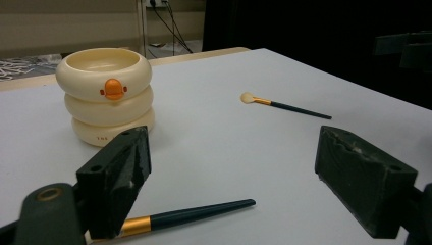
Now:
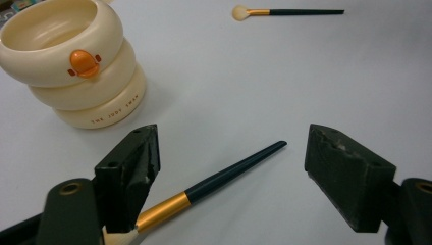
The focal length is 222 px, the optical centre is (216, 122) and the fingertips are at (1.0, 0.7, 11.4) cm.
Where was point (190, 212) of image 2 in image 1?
[147, 239]
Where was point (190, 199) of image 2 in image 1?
[151, 225]
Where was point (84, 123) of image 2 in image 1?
[90, 137]
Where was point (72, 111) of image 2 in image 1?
[86, 124]
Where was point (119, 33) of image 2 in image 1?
[147, 79]
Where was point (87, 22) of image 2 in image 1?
[128, 69]
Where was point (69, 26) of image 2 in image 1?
[114, 67]
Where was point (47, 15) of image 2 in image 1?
[104, 57]
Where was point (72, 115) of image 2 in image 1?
[84, 128]
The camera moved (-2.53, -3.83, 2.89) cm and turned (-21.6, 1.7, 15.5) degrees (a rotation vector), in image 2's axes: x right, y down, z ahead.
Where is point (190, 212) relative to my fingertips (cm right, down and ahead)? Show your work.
In image 1: (147, 239)
Lens distortion: small
Corrected for the turn = (147, 239) rotated by (21.6, -1.7, -15.5) degrees = (168, 160)
Shift in y = 160 − 212 = -52 px
Pixels from centre = 160 − 122 = 38 px
Depth = (focal length × move down − pixels from centre × move ahead) / shift = (222 × (-3.83) − 38 × 2.89) / (-52) = (-850.26 − 109.82) / (-52) = -960.08 / (-52) = 18.5 cm
Right of the camera = (x − centre x) × depth / focal length = (190 − 216) × 18.5 / 222 = -2.2 cm
Down from the camera = (y − centre y) × depth / focal length = (212 − 122) × 18.5 / 222 = 7.5 cm
From the fingertips = (right, down, depth) − fingertips = (-2.2, 7.5, 18.5) − (1.0, 0.7, 11.4) = (-3.2, 6.8, 7.1) cm
If I closed now, would that point be between the fingertips? no
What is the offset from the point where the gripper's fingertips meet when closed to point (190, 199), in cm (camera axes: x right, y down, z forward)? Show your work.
In image 1: (151, 225)
Lens distortion: small
Corrected for the turn = (151, 225) rotated by (21.6, -1.7, -15.5) degrees = (167, 149)
Shift in y = 149 − 199 = -50 px
Pixels from centre = 149 − 122 = 27 px
Depth = (focal length × move down − pixels from centre × move ahead) / shift = (222 × (-3.83) − 27 × 2.89) / (-50) = (-850.26 − 78.03) / (-50) = -928.29 / (-50) = 18.6 cm
Right of the camera = (x − centre x) × depth / focal length = (190 − 216) × 18.6 / 222 = -2.2 cm
Down from the camera = (y − centre y) × depth / focal length = (199 − 122) × 18.6 / 222 = 6.5 cm
From the fingertips = (right, down, depth) − fingertips = (-2.2, 6.5, 18.6) − (1.0, 0.7, 11.4) = (-3.2, 5.8, 7.2) cm
If I closed now, would that point be between the fingertips? no
